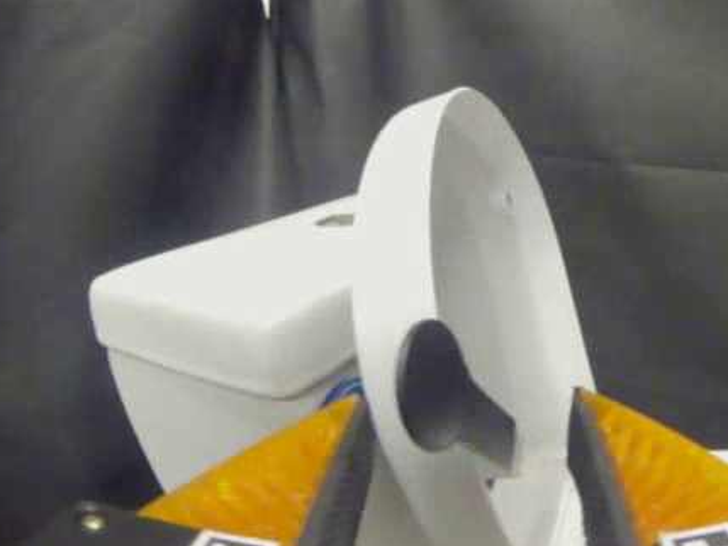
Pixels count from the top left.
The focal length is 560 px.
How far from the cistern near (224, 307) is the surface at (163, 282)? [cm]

4.7 centimetres.

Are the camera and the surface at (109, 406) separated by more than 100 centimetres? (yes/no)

No.

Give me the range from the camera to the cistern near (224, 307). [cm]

20.4 centimetres.

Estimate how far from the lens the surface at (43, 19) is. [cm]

42.0 centimetres.

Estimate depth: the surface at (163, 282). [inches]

9.2 inches.

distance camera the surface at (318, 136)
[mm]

667 millimetres.

